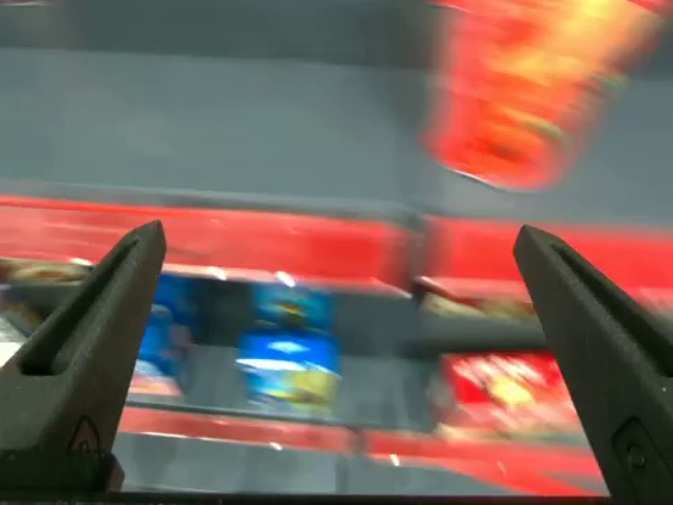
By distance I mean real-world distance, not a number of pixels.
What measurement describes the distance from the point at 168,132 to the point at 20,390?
254 mm

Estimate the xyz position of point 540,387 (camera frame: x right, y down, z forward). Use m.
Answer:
(0.224, 0.150, 0.518)

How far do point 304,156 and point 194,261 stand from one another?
95 mm

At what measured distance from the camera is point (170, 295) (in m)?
0.527

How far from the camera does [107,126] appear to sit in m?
0.294

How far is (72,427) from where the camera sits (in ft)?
0.232

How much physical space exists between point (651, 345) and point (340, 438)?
21.68 inches

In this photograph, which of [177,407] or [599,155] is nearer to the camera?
[599,155]

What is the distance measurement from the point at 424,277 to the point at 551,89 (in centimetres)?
12.3

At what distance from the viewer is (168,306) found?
51.9 centimetres

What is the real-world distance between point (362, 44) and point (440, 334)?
0.427 m

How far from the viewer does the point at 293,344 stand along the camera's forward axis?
50.9 cm

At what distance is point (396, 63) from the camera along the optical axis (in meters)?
0.351

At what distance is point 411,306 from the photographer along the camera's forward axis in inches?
26.86

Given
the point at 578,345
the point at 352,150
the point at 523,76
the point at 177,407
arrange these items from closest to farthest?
the point at 578,345 → the point at 523,76 → the point at 352,150 → the point at 177,407

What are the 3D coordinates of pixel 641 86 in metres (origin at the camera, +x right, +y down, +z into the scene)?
(0.226, -0.124, 0.352)

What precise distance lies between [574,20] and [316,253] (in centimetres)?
17.0

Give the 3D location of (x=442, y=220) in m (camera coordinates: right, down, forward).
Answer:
(0.060, -0.018, 0.269)

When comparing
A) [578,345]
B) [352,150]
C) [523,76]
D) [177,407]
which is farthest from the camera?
[177,407]

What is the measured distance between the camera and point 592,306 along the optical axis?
9.5 centimetres

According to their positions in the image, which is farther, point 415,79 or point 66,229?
point 415,79

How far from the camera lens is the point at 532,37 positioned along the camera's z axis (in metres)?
0.213

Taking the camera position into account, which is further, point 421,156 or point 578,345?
point 421,156
